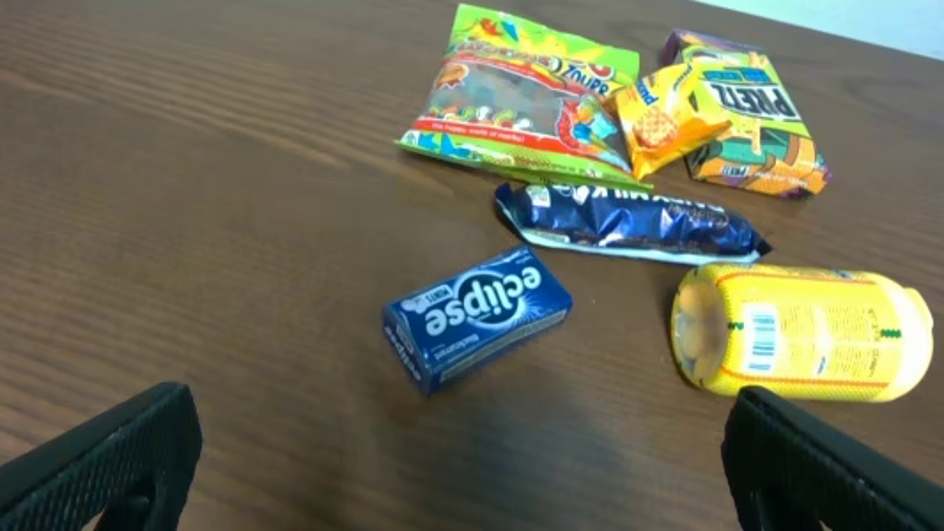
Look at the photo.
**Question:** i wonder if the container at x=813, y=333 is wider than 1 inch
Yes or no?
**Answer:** yes

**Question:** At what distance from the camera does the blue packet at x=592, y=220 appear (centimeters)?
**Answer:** 29.8

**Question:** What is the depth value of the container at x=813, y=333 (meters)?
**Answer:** 0.228

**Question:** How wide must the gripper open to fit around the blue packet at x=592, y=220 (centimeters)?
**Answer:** 3.4

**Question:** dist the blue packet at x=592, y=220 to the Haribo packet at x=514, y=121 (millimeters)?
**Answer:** 79

